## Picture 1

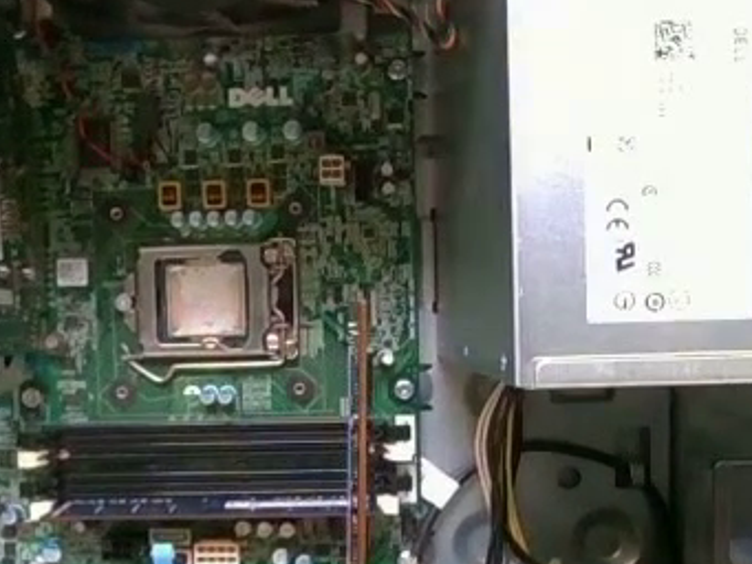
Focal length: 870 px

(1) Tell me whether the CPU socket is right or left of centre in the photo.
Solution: left
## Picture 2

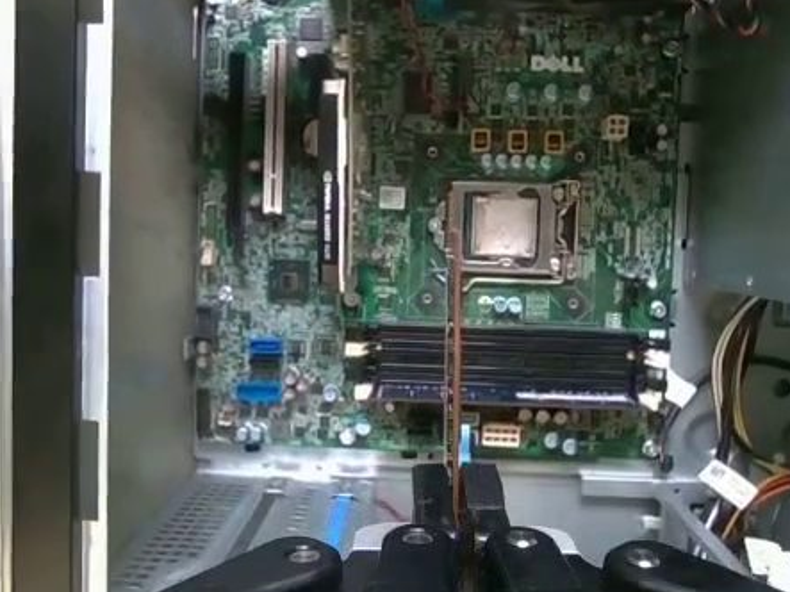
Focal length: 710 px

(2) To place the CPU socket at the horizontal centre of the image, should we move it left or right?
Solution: left
